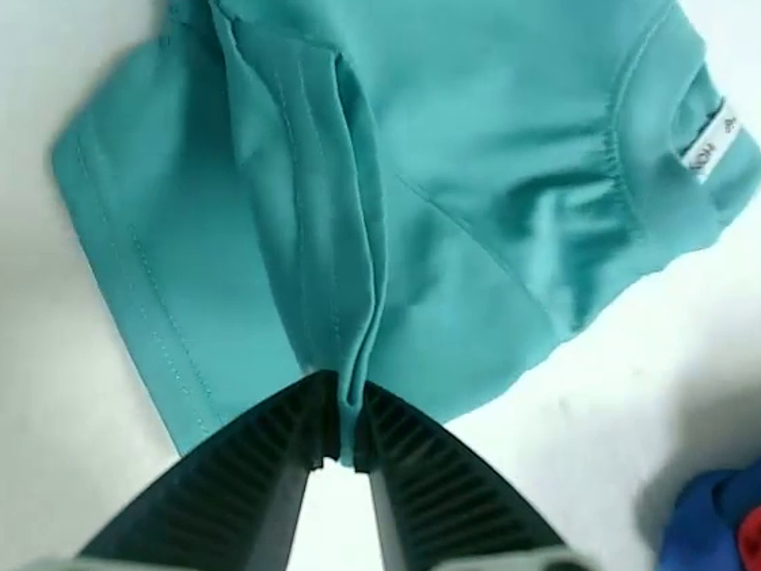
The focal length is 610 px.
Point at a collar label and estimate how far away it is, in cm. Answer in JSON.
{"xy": [710, 134], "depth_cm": 20.3}
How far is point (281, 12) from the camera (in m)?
0.178
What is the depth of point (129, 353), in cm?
18.2
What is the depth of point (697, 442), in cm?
24.3
